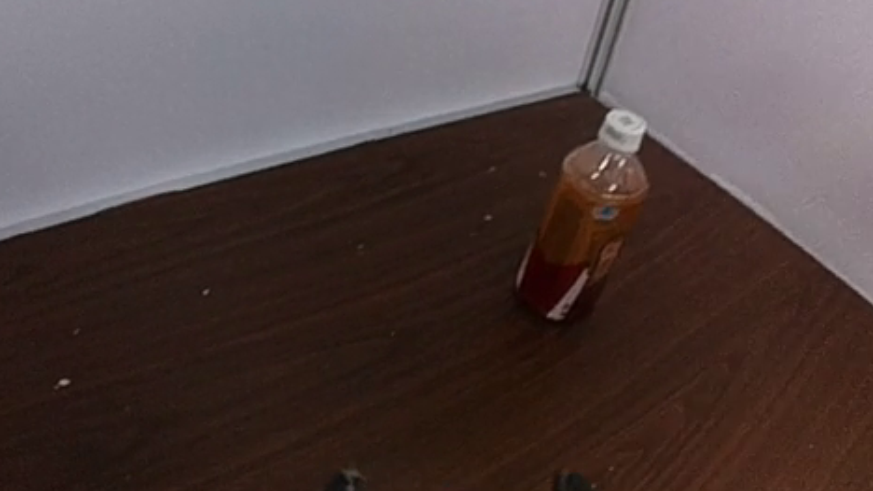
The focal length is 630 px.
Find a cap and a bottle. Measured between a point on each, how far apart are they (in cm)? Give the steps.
Cap: pixel (623, 129), depth ≈ 43.3 cm
Bottle: pixel (603, 187), depth ≈ 44.8 cm
Difference in the image plane ≈ 4.3 cm
Depth difference = 44.8 − 43.3 = 1.5 cm
Distance = √(difference in the image plane² + depth difference²) = √(4.3² + 1.5²) = 4.6 cm
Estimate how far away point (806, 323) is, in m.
0.567
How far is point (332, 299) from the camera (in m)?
0.497
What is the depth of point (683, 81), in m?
0.828
